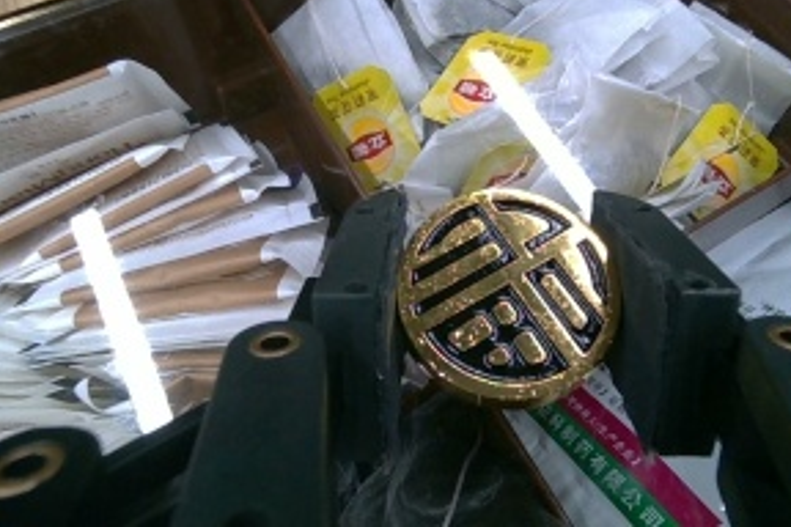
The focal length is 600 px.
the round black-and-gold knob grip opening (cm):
3.3
